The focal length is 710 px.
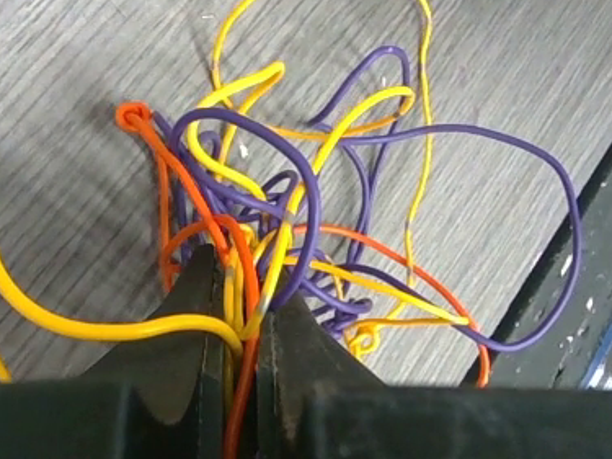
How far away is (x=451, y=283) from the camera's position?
236 millimetres

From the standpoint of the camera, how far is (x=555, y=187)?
0.263m

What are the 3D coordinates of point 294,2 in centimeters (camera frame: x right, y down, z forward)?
(-0.3, -5.6, 17.1)

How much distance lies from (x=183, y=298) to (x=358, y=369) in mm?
37

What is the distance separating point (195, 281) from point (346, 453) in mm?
88

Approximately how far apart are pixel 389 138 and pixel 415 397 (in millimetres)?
169

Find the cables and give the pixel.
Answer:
(302, 180)

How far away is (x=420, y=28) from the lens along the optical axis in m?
0.201

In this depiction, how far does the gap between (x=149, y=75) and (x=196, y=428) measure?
9.8 centimetres

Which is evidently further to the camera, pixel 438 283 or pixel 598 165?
pixel 598 165

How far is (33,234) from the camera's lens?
0.143 meters

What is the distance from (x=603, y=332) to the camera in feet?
1.010

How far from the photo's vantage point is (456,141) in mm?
222

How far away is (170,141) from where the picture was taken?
144 millimetres

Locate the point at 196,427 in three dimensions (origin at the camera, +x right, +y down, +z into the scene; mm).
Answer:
(-11, 20, 72)

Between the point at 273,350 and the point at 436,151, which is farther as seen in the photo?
the point at 436,151

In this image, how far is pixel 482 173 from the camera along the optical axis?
234 mm

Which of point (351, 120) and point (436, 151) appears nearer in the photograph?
point (351, 120)
